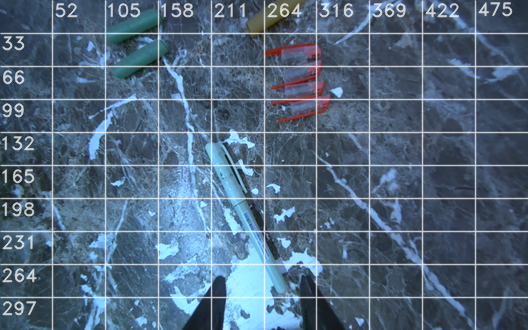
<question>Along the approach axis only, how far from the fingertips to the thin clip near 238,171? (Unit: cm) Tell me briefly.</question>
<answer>9.4 cm or so.</answer>
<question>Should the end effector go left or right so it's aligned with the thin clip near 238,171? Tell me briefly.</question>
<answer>Going by the photo, left.</answer>
